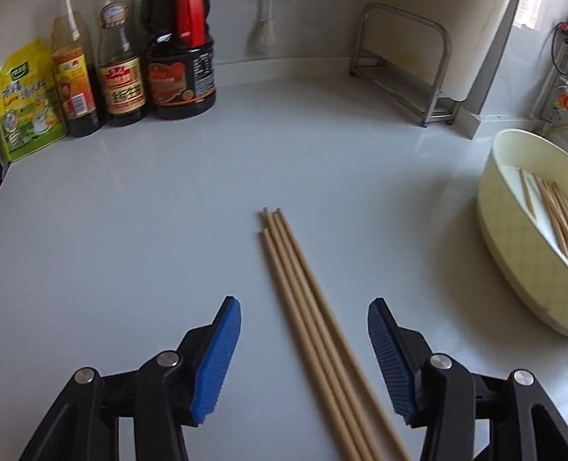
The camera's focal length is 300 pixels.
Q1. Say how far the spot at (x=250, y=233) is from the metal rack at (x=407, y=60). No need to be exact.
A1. My estimate is 15 inches.

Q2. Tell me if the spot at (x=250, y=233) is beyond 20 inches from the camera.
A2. No.

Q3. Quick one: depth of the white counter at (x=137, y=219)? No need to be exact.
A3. Around 10 inches.

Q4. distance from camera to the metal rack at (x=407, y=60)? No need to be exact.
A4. The depth is 16 inches.

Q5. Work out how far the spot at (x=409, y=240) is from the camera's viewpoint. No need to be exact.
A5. 10 inches.

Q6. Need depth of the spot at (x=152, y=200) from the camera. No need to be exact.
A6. Its depth is about 11 inches.

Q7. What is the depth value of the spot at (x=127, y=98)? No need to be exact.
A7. It's 14 inches away.

